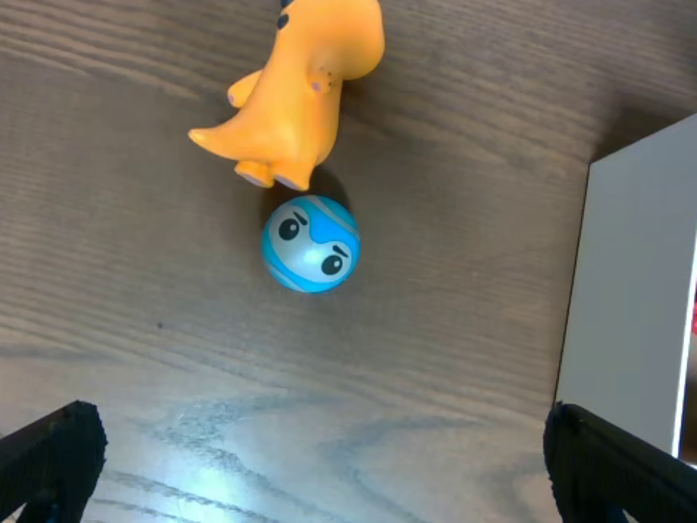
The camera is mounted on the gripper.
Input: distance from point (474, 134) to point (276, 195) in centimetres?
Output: about 14.8 cm
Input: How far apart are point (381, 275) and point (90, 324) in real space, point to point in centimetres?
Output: about 19.2 cm
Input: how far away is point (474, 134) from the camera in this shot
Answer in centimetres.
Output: about 34.4 cm
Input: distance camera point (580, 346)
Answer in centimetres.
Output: about 31.9 cm
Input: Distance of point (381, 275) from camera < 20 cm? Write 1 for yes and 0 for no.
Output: 0
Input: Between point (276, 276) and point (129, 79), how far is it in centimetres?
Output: about 17.6 cm
